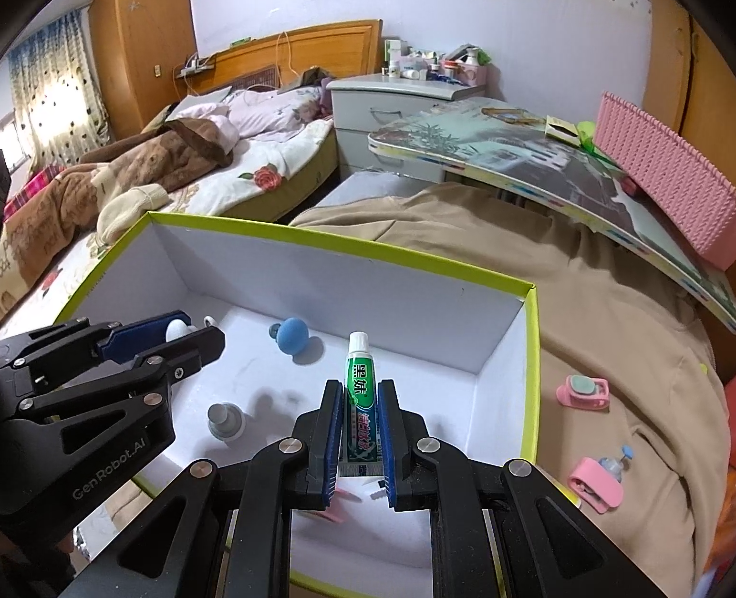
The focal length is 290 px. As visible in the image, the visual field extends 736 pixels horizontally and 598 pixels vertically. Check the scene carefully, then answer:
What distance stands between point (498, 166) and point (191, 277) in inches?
13.24

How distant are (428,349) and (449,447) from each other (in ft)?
0.39

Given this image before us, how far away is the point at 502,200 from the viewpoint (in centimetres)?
36.3

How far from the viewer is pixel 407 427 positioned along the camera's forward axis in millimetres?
88

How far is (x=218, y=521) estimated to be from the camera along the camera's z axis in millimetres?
52

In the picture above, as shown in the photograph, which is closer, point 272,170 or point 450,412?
point 450,412

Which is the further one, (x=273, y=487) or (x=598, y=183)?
(x=598, y=183)

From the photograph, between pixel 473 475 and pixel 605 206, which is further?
pixel 605 206

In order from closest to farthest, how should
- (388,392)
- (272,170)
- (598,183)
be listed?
(388,392), (598,183), (272,170)

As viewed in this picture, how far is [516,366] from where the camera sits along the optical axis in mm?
126

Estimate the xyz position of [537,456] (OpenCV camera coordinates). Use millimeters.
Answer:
(118, 107, 156)

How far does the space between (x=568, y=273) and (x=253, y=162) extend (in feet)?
2.71

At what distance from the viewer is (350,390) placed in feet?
0.38

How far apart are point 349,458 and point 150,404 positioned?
7.3cm

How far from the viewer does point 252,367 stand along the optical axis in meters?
0.20

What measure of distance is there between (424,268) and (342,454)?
9.5 centimetres

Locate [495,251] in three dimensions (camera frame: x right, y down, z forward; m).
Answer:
(0.130, -0.049, 0.280)

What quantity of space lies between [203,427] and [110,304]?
0.390ft

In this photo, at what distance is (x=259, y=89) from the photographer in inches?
42.35

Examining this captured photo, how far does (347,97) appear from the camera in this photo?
0.75 metres

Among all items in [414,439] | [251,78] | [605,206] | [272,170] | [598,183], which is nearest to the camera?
[414,439]

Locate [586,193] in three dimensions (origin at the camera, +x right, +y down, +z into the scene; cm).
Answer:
(25.2, -12.5, 25.6)

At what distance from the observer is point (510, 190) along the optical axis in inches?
10.66
